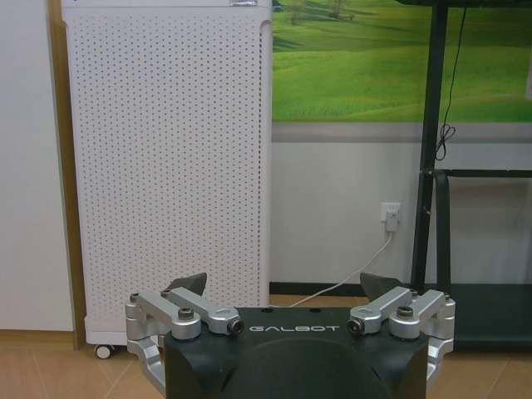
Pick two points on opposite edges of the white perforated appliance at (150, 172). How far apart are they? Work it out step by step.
Physical size ≈ 54.4 cm
Endpoints: (76, 172), (268, 172)
Apparent size = 268 - 76 = 192 px
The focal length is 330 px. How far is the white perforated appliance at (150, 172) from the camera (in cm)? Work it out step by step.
Distance from the camera = focal length · physical size / apparent size = 330 · 54.4 / 192 = 93.5 cm
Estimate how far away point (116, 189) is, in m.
0.921
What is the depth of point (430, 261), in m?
1.436
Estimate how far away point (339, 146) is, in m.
1.384
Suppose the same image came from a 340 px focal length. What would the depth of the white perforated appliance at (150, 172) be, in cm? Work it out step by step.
Distance from the camera = focal length · physical size / apparent size = 340 · 54.4 / 192 = 96.3 cm
